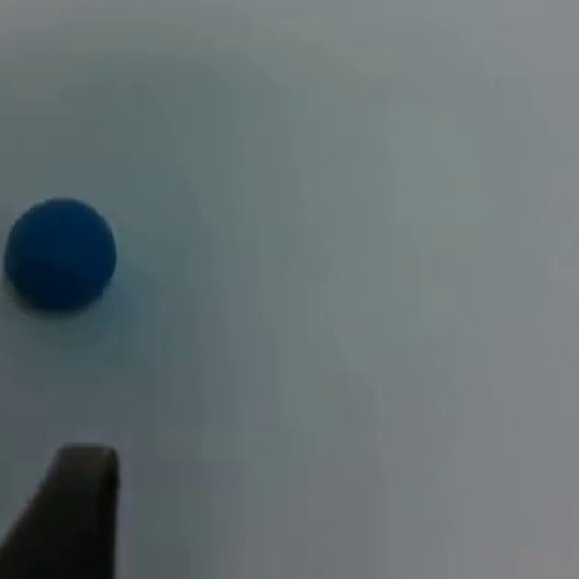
**Question:** How wide does the hand have to open to take the ball at [63, 250]?
**Answer:** roughly 4.4 cm

